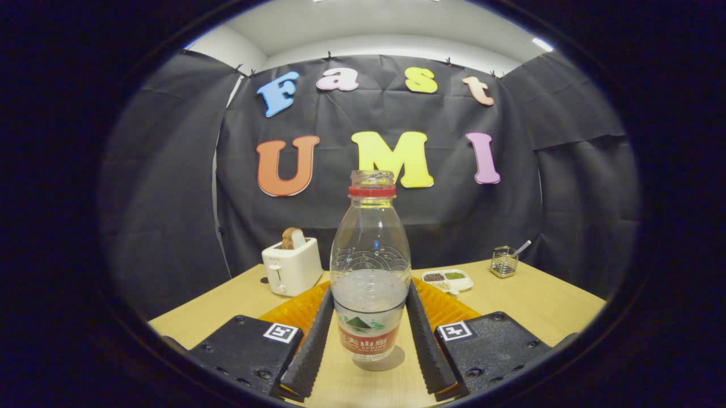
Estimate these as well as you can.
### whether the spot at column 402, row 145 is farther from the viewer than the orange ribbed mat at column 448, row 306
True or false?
True

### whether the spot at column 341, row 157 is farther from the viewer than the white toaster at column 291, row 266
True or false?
True

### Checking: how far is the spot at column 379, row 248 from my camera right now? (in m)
Around 0.101 m

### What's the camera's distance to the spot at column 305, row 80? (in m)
Around 0.783 m

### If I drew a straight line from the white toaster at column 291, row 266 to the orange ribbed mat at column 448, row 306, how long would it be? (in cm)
Around 45.6 cm

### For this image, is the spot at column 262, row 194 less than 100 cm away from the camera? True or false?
True

